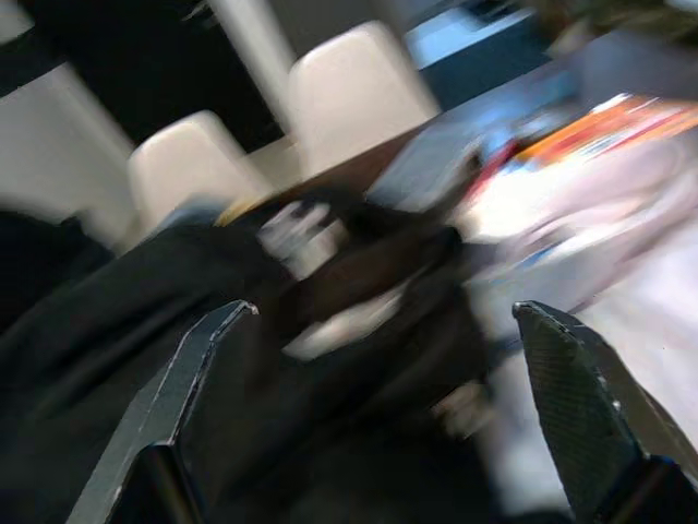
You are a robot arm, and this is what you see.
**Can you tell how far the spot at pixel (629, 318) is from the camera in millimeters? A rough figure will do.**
230

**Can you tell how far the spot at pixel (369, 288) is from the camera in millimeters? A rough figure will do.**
259

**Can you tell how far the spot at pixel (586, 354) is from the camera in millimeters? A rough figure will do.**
81

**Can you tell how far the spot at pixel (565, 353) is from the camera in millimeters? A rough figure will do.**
88

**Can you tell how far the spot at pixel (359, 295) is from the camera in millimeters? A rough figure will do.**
256

